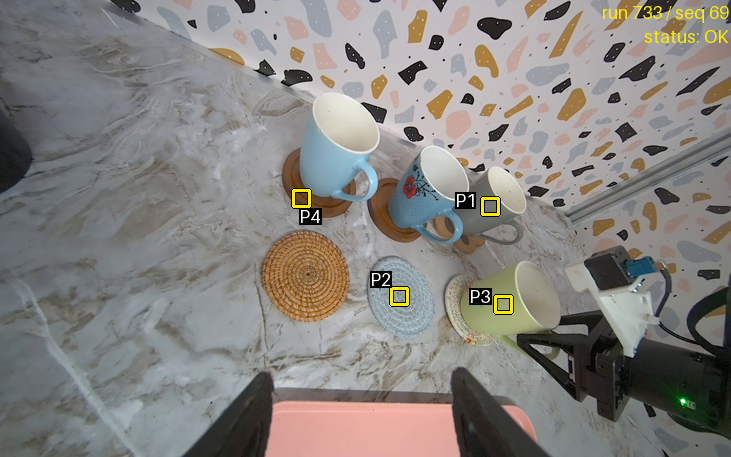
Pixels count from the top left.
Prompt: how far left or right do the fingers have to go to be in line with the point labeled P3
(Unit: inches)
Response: That's 7.3 inches to the right.

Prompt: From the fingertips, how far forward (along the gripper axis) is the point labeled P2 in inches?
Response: Around 8.8 inches to go.

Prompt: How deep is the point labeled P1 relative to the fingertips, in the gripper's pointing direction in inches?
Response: Close to 12.0 inches.

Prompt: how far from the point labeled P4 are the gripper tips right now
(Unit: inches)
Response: The gap is 11.1 inches.

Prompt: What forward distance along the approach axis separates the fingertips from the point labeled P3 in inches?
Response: Around 7.6 inches to go.

